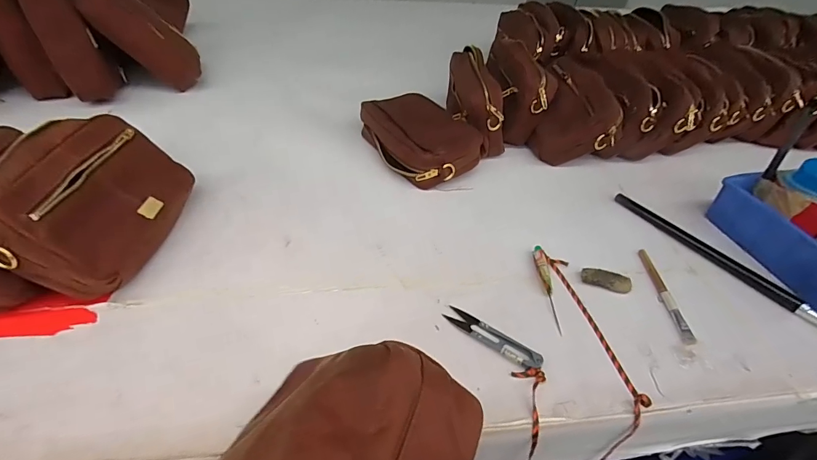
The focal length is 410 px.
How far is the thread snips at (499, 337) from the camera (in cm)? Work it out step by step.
Edges: (445, 314), (539, 368)
True span across the view ≈ 10.4 cm
Span in the image = √((539 − 445)² + (368 − 314)²) = 108 px
Depth = focal length × true span / span in the image = 410 × 10.4 / 108 = 39.5 cm
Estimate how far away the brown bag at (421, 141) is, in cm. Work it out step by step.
Edges: (362, 102), (469, 170)
True span across the view ≈ 19.1 cm
Span in the image = √((469 − 362)² + (170 − 102)²) = 127 px
Depth = focal length × true span / span in the image = 410 × 19.1 / 127 = 61.7 cm
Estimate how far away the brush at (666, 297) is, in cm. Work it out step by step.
Edges: (639, 249), (691, 344)
True span across the view ≈ 12.0 cm
Span in the image = √((691 − 639)² + (344 − 249)²) = 108 px
Depth = focal length × true span / span in the image = 410 × 12.0 / 108 = 45.6 cm
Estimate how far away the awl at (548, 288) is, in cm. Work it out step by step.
Edges: (537, 245), (560, 335)
True span across the view ≈ 10.1 cm
Span in the image = √((560 − 537)² + (335 − 245)²) = 93 px
Depth = focal length × true span / span in the image = 410 × 10.1 / 93 = 44.5 cm
